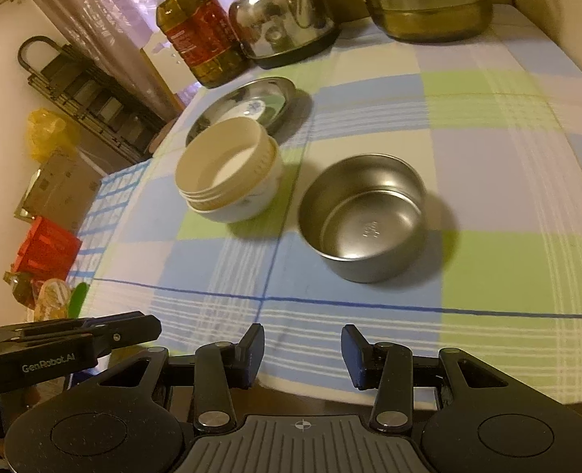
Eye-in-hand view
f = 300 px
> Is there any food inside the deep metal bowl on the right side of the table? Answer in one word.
No
> Which is further into the scene, the steel bowl at [364, 217] or the spot at [199, 31]?
the spot at [199, 31]
> Give the 3D distance separating the spot at [199, 31] and the red box at [47, 247]. Give it in cm. No need to be exact.
~117 centimeters
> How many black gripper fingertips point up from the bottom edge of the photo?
Two
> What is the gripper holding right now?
Nothing
